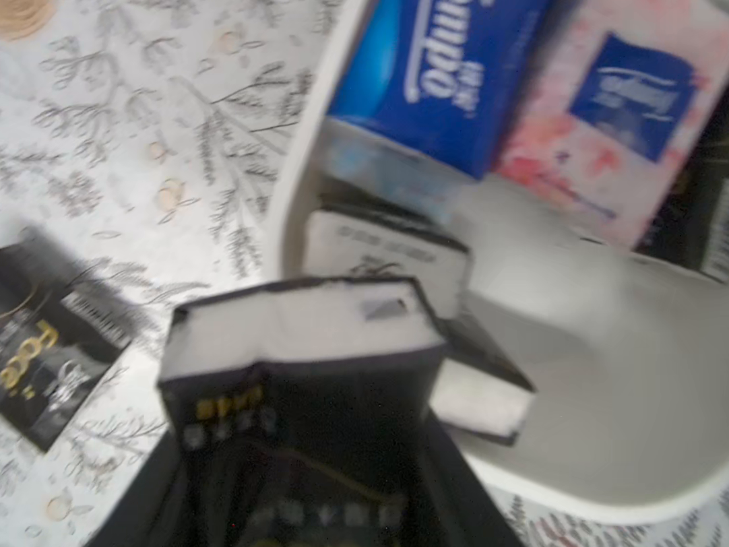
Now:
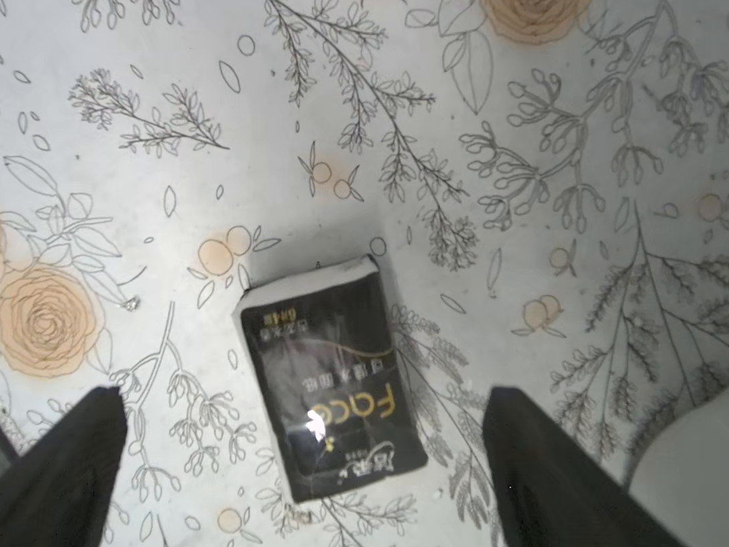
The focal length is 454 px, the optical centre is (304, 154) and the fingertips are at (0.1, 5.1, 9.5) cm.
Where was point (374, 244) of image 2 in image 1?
[24, 234]
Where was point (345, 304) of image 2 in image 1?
out of view
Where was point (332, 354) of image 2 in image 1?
out of view
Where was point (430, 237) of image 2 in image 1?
[58, 202]
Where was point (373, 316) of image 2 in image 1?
[6, 282]
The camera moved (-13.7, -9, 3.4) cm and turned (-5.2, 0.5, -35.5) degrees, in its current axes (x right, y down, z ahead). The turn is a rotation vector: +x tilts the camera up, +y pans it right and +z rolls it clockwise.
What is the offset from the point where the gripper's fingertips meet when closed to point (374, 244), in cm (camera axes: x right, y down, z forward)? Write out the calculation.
Match in image 1: (24, 234)
Lens distortion: small
Corrected for the turn = (24, 234) rotated by (5.2, -0.5, 35.5) degrees = (35, 15)
Parallax in x = 35 - 374 = -339 px
Pixels from centre = 35 - 304 = -269 px
Depth = (focal length * move right - pixels from centre * move ahead) / parallax = (454 * (-13.7) - (-269) * 3.4) / (-339) = (-6219.8 - (-914.6)) / (-339) = -5305.2 / (-339) = 15.6 cm
Right of the camera ≈ 2.4 cm
Down from the camera ≈ 2.9 cm
Offset = (right, down, depth) - fingertips = (2.4, 2.9, 15.6) - (0.1, 5.1, 9.5) = (2.3, -2.2, 6.1) cm
Between the fingers? no
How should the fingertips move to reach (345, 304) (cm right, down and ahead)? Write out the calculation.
Match in image 1: out of view, so can't triangulate
Estimated depth ≈ 13.7 cm
Right of the camera ≈ 1.2 cm
Down from the camera ≈ 4.2 cm
Offset = (right, down, depth) - fingertips = (1.2, 4.2, 13.7) - (0.1, 5.1, 9.5) = (1.1, -0.9, 4.2) cm
Between the fingers? no
